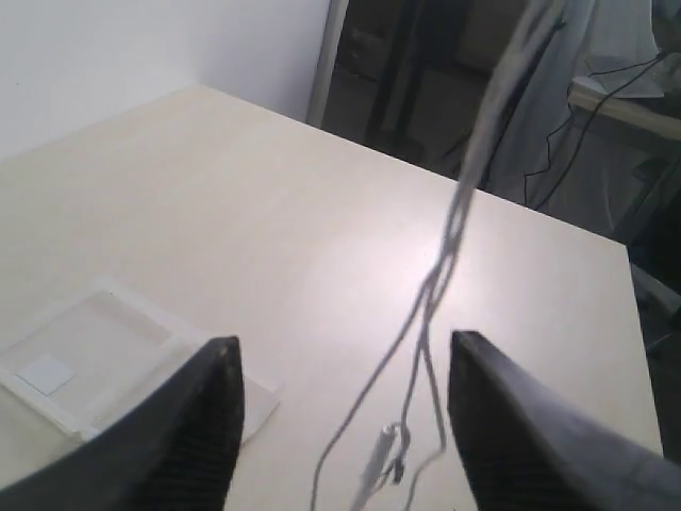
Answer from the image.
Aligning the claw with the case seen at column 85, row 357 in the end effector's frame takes 18.2 cm left and 14.5 cm down.
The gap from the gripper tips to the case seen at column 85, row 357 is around 32.1 cm.
